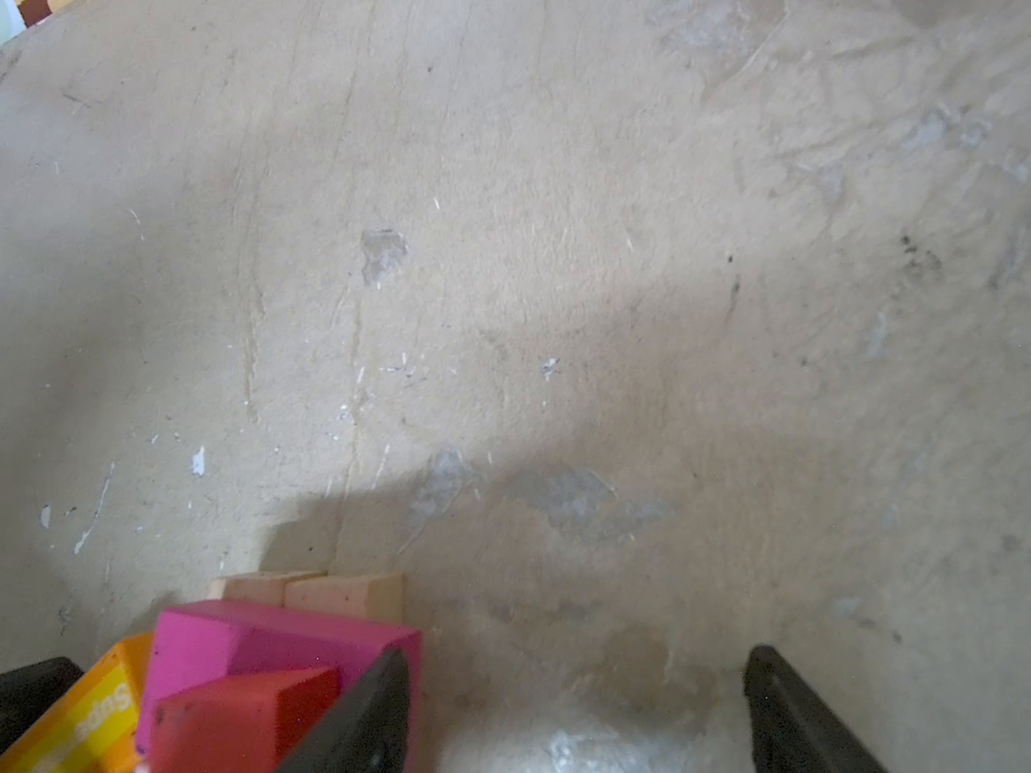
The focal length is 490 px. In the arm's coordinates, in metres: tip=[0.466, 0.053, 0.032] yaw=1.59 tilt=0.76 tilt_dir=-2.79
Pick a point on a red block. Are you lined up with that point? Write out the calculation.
Red block: at (230, 724)
Spot straight below the gripper: (592, 654)
Error right in the image ≈ -0.052 m
Error up in the image ≈ -0.004 m
Image right, in the arm's axes = (cos(yaw), sin(yaw)) = (cos(1.59), sin(1.59)) = (-0.019, 1.000)
Image up, in the arm's axes = (-sin(yaw), cos(yaw)) = (-1.000, -0.019)
Move = error right · image right + error up · image up = -0.052 · (-0.019, 1.000) + (-0.004) · (-1.000, -0.019) = (0.005, -0.052) m
Goal = tip + move = (0.466, 0.053) + (0.005, -0.052) = (0.471, 0.001) m
Distance to move = √(0.005² + (-0.052)²) = 0.052 m
Lined up (within 0.02 m)? 0.052 ≥ 0.02, so no
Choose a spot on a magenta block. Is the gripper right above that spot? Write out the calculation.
Magenta block: at (215, 637)
Spot straight below the gripper: (592, 654)
Error right in the image ≈ -0.076 m
Error up in the image ≈ 0.005 m
Image right, in the arm's axes = (cos(yaw), sin(yaw)) = (cos(1.59), sin(1.59)) = (-0.019, 1.000)
Image up, in the arm's axes = (-sin(yaw), cos(yaw)) = (-1.000, -0.019)
Move = error right · image right + error up · image up = -0.076 · (-0.019, 1.000) + 0.005 · (-1.000, -0.019) = (-0.004, -0.076) m
Goal = tip + move = (0.466, 0.053) + (-0.004, -0.076) = (0.462, -0.023) m
Distance to move = √((-0.004)² + (-0.076)²) = 0.076 m
Lined up (within 0.02 m)? 0.076 ≥ 0.02, so no
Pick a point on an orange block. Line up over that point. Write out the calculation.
Orange block: at (75, 749)
Spot straight below the gripper: (592, 654)
Error right in the image ≈ -0.136 m
Error up in the image ≈ -0.025 m
Image right, in the arm's axes = (cos(yaw), sin(yaw)) = (cos(1.59), sin(1.59)) = (-0.019, 1.000)
Image up, in the arm's axes = (-sin(yaw), cos(yaw)) = (-1.000, -0.019)
Move = error right · image right + error up · image up = -0.136 · (-0.019, 1.000) + (-0.025) · (-1.000, -0.019) = (0.028, -0.136) m
Goal = tip + move = (0.466, 0.053) + (0.028, -0.136) = (0.494, -0.083) m
Distance to move = √(0.028² + (-0.136)²) = 0.139 m
Lined up before moving (within 0.02 m)? 0.139 ≥ 0.02, so no
